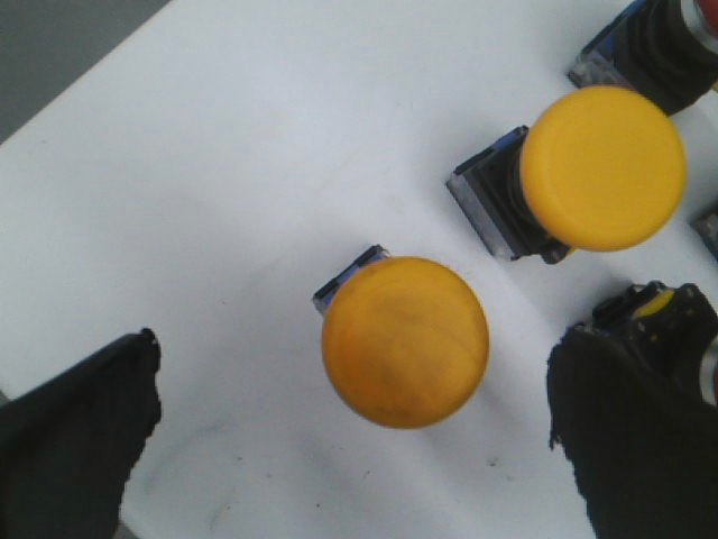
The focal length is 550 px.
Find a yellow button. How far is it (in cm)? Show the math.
Position in the image: (405, 337)
Edges: (404, 257), (404, 427)
Size in pixels = 427 - 257 = 170 px
Actual size: about 3.7 cm
Distance = focal length * actual size / size in pixels = 550 * 3.7 / 170 = 12.0 cm
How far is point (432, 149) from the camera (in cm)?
20.1
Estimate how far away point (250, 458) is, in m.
0.193
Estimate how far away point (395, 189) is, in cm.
19.9
